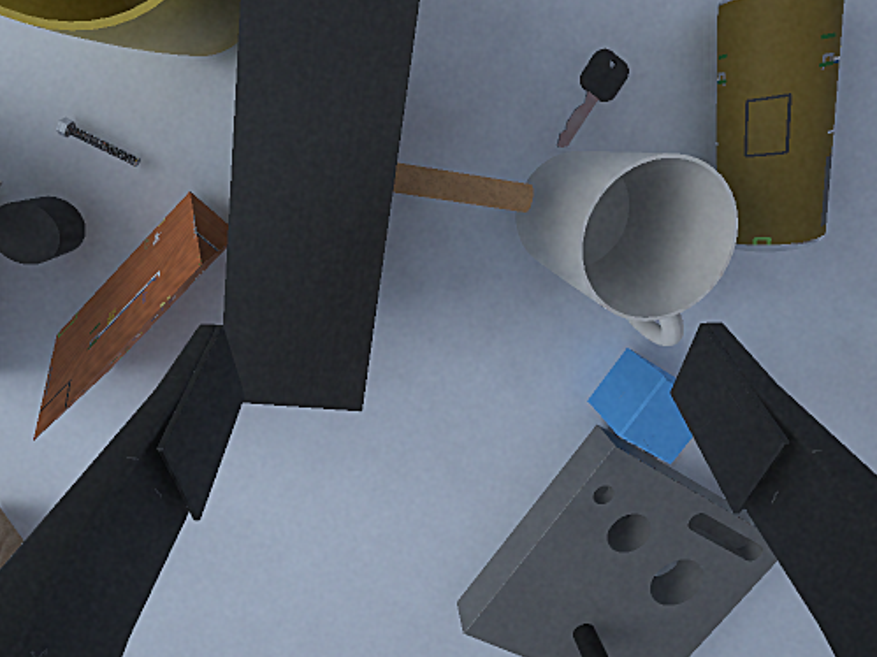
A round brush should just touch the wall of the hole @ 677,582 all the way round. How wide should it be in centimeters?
4.2 cm
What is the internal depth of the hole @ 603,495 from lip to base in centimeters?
0.8 cm
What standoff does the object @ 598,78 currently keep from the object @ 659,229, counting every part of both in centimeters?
0.3 cm
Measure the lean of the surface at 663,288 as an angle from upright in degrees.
0 degrees
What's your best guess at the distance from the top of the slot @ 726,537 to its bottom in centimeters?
1.2 cm
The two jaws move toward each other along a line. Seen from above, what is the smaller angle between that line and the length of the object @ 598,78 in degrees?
58 degrees
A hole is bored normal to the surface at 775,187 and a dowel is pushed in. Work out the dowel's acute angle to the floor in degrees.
55 degrees
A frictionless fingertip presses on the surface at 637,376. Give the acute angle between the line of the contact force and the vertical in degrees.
90 degrees
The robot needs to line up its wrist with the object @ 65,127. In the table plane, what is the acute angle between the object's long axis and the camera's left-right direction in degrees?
30 degrees
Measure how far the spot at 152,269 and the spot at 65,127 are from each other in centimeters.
8.1 cm
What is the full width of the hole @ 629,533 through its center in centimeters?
3.2 cm
